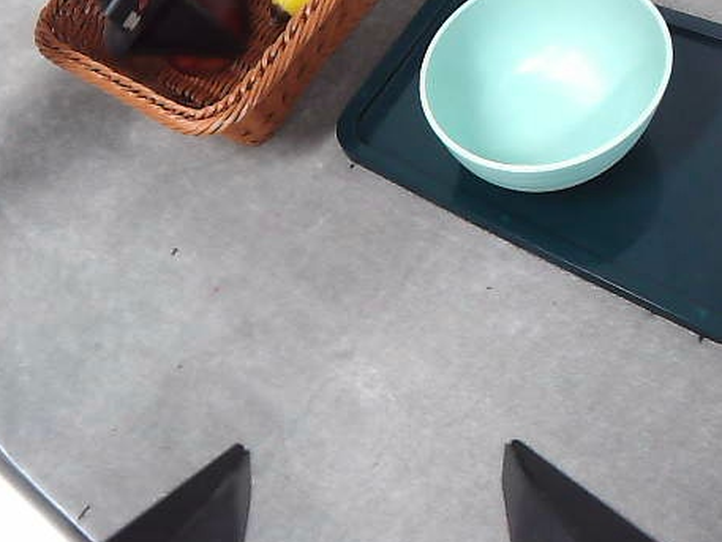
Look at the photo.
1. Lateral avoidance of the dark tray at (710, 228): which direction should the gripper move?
left
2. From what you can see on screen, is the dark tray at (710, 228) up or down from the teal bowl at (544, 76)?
down
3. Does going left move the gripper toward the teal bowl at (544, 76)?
no
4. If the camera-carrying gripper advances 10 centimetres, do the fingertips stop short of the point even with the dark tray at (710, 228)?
yes
